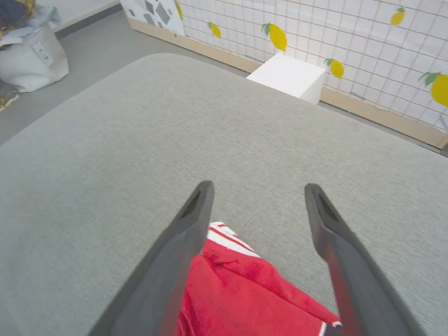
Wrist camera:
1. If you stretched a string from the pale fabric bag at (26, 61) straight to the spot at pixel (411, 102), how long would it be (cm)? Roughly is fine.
171 centimeters
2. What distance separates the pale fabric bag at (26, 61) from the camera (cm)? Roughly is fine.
121 centimeters
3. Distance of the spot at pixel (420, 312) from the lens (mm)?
190 millimeters
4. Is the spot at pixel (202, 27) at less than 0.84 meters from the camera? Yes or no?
No
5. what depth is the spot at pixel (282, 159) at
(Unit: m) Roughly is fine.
0.32 meters
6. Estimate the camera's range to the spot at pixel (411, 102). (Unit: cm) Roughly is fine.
68 centimeters
